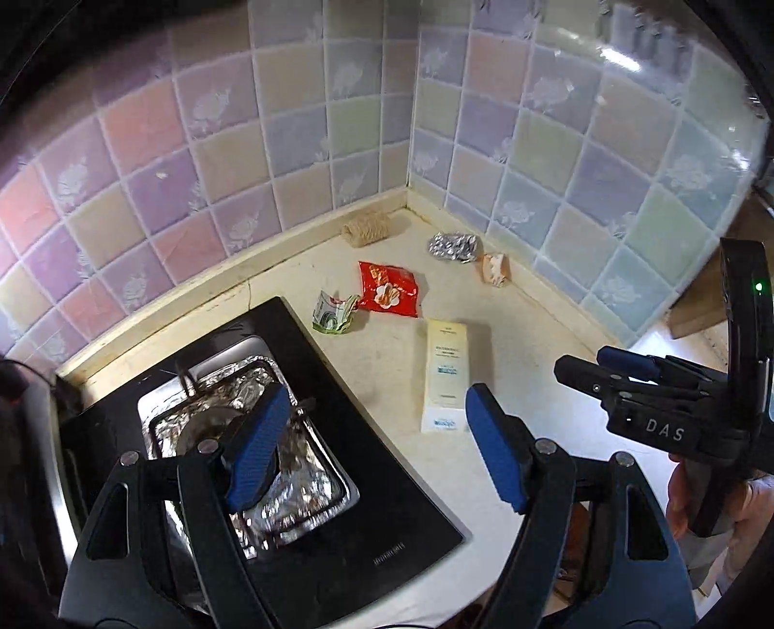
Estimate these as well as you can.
Q1. Camera distance of the red wrapper at [391, 289]?
A1. 41.3 centimetres, roughly.

Q2. How wide does the red wrapper at [391, 289] measure?
A2. roughly 7.7 centimetres

